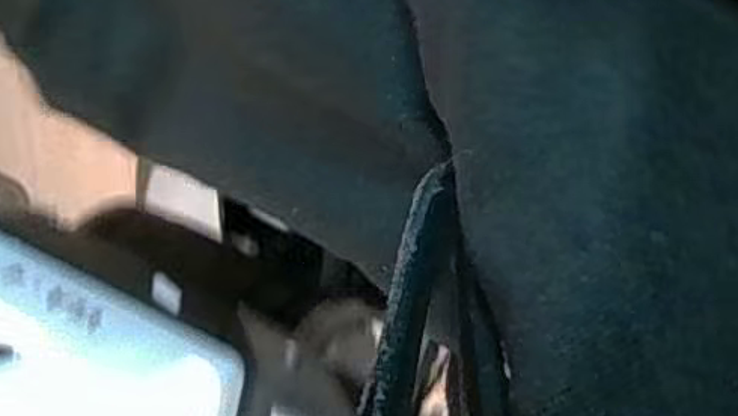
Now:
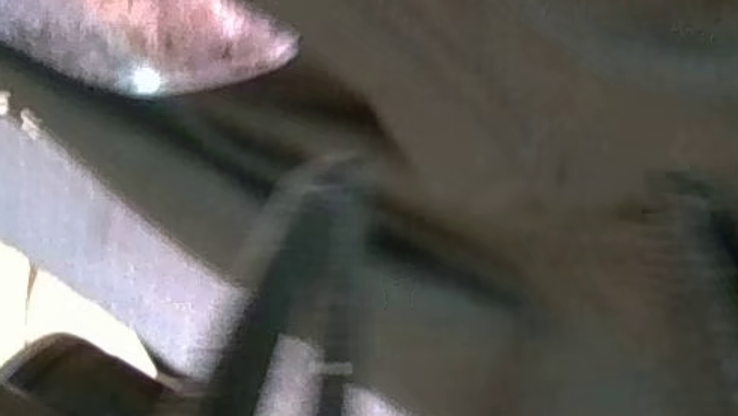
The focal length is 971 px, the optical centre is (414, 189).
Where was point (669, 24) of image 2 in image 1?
out of view
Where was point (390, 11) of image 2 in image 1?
out of view
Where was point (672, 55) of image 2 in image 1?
out of view
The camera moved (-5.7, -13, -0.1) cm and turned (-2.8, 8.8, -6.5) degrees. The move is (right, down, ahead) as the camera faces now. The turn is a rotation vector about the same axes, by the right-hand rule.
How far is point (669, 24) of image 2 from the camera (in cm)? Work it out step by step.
In image 1: out of view, so can't triangulate
Depth by eye ≈ 12.7 cm
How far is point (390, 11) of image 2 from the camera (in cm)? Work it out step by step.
In image 1: out of view, so can't triangulate
Depth by eye ≈ 14.4 cm
